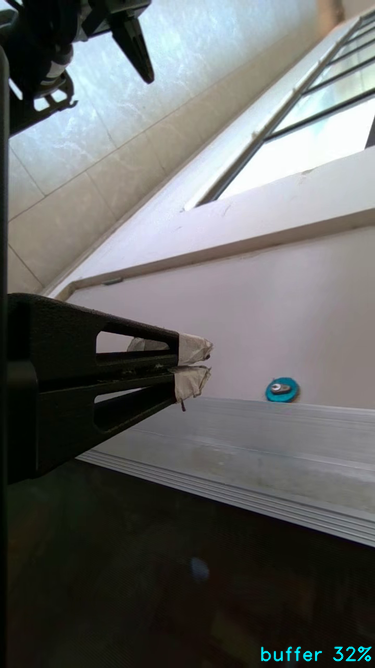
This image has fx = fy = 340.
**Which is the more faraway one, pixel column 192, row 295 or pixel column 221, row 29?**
pixel column 221, row 29

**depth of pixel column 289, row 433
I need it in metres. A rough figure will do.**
about 0.4 meters

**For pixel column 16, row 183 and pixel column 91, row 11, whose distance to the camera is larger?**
pixel column 16, row 183

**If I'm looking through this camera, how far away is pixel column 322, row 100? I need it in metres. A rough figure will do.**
about 2.2 meters

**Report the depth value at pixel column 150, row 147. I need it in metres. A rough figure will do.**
about 2.0 meters

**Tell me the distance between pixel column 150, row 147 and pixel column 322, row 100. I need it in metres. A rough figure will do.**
about 1.2 meters

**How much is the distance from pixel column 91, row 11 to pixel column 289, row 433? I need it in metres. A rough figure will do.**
about 0.6 meters

